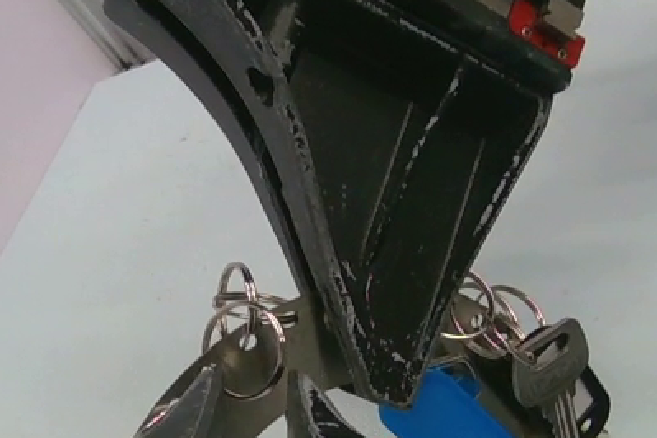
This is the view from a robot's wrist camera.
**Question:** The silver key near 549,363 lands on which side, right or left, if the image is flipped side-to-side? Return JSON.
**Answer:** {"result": "left"}

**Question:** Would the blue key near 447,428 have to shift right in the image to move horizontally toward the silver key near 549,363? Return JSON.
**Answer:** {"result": "yes"}

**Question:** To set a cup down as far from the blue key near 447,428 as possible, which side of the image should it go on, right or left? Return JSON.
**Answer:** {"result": "left"}

